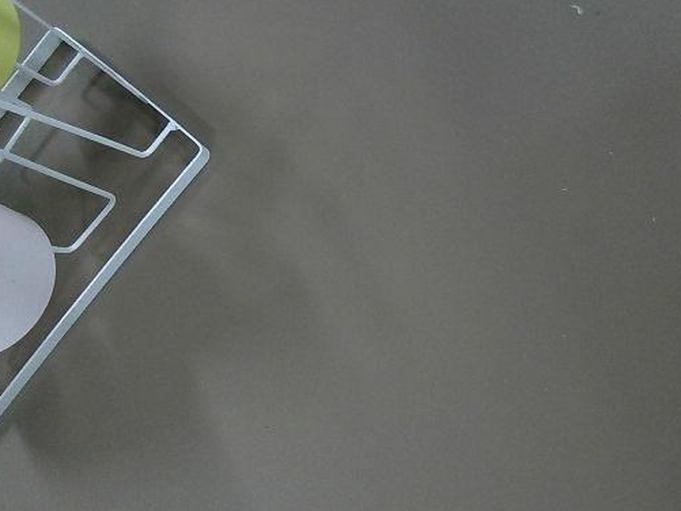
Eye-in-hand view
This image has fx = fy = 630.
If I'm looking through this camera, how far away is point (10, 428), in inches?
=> Roughly 15.1 inches
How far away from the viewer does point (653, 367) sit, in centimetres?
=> Roughly 33.8 centimetres
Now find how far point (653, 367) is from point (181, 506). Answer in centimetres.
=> Roughly 27.1 centimetres
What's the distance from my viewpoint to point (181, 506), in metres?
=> Roughly 0.364 metres
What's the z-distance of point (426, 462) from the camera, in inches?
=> Roughly 13.7 inches
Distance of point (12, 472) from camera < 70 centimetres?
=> Yes
